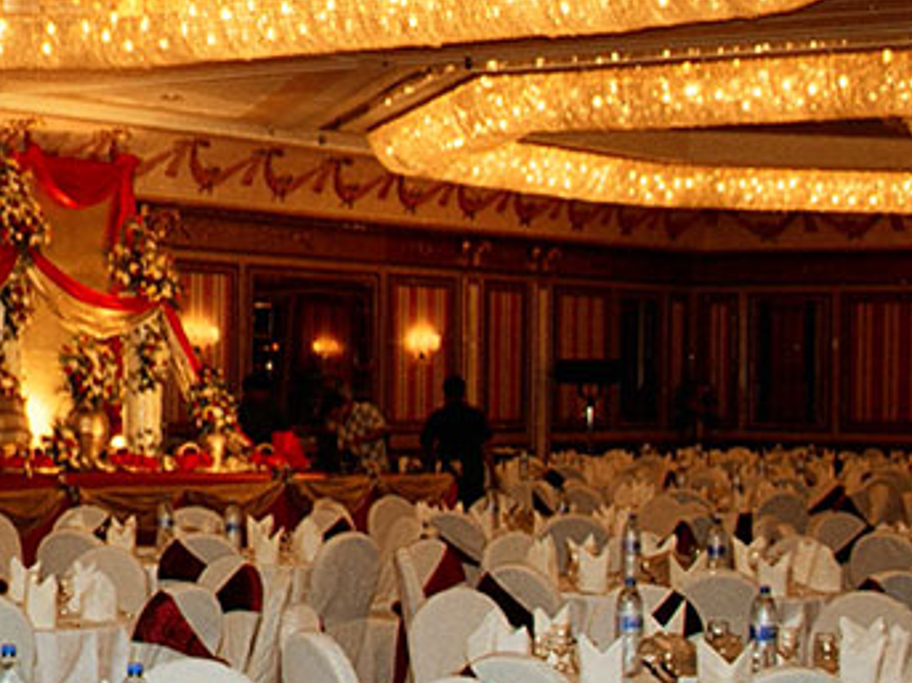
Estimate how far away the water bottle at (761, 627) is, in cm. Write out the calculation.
Edges: (763, 584), (763, 669)
Real span ~ 25.5 cm
Span in the image = 669 - 584 = 85 px
Focal length ~ 2270 px
Distance from the camera = focal length * real span / span in the image = 2270 * 25.5 / 85 = 681.0 cm
